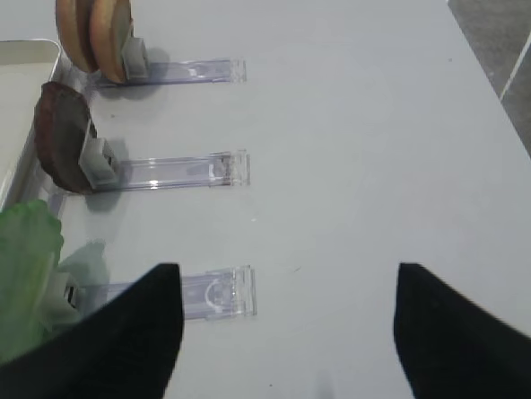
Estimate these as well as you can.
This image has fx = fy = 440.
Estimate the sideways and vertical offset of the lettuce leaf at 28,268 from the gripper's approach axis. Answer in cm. The alignment correction needed for the lettuce leaf at 28,268 in gripper coordinates is 14.9cm left and 6.1cm down.
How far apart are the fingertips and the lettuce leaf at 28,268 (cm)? The fingertips are 19.9cm from the lettuce leaf at 28,268.
